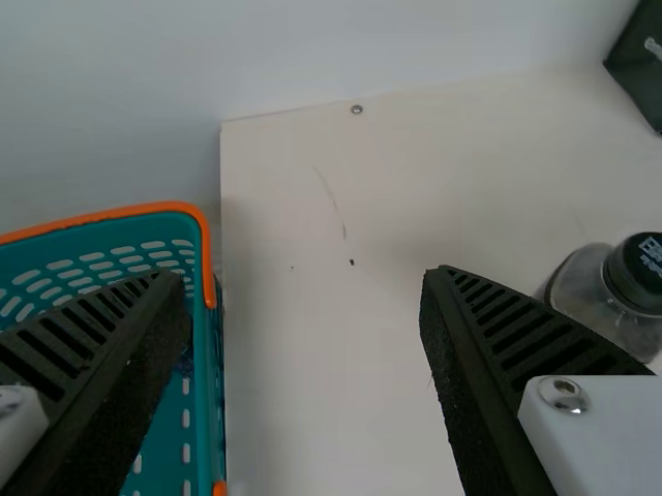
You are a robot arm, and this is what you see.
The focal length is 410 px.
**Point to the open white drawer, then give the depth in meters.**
I can't see the open white drawer here.

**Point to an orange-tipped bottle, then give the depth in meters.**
This image doesn't seem to have an orange-tipped bottle in it.

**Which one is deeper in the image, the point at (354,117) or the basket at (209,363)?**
The point at (354,117).

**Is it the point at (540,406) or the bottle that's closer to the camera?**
The point at (540,406), it seems.

